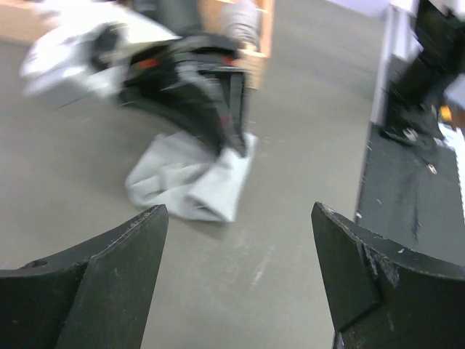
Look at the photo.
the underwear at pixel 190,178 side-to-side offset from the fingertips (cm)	left: 4.7
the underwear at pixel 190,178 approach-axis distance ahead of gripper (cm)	9.9
